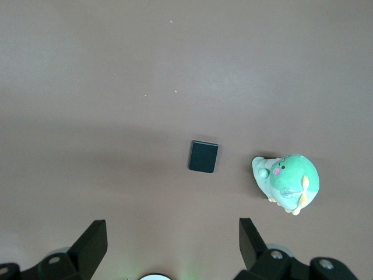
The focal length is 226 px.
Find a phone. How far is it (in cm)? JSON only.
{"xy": [204, 156], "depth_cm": 63.2}
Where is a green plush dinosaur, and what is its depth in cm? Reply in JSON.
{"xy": [287, 182], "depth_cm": 48.1}
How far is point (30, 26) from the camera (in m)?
0.580
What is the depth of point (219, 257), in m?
0.695
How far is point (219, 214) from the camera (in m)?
0.671
